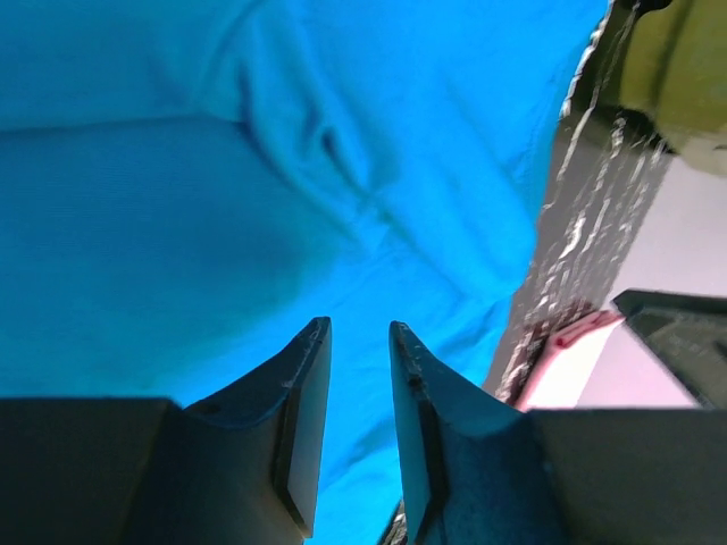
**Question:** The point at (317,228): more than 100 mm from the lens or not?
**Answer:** yes

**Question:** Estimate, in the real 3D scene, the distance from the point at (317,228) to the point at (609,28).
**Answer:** 232 mm

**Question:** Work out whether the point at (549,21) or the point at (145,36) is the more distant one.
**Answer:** the point at (549,21)

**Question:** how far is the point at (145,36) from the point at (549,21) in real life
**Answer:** 161 mm

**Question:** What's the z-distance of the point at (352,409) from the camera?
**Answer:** 221 mm

